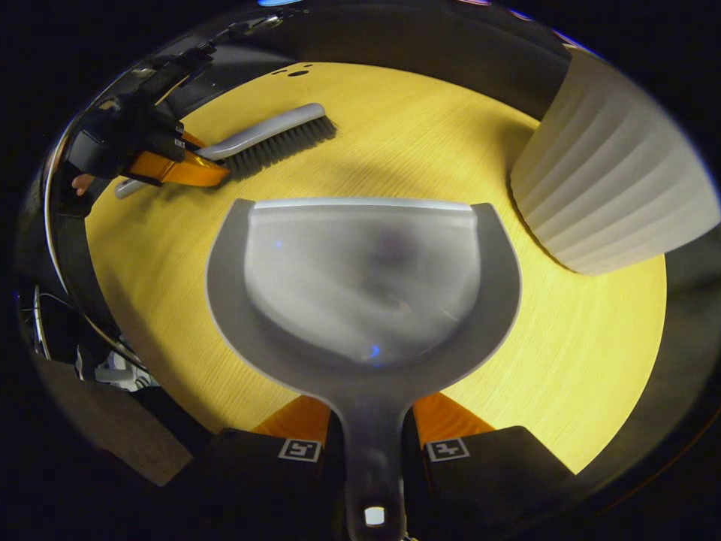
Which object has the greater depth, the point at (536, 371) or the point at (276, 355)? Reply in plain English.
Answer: The more distant is the point at (536, 371).
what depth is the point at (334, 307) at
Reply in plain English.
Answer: It's about 164 mm away.
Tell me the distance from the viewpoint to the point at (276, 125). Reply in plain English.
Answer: Roughly 195 mm.
